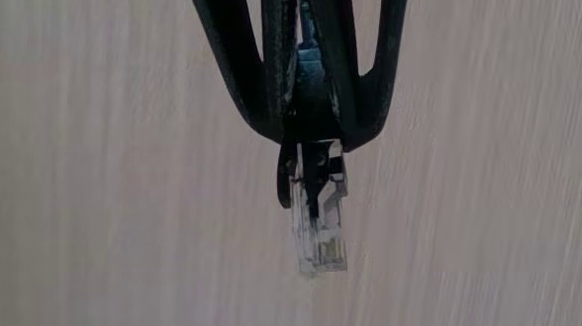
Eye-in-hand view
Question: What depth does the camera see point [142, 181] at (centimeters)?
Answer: Roughly 32.5 cm.

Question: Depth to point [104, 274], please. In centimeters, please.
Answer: Roughly 34.0 cm.

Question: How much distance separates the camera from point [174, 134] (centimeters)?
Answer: Roughly 31.7 cm.

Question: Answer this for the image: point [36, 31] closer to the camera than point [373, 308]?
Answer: Yep.

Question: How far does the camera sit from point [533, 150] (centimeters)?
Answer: Roughly 32.6 cm.

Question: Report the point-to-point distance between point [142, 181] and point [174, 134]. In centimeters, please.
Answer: Roughly 2.9 cm.

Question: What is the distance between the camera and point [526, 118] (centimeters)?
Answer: Roughly 31.9 cm.

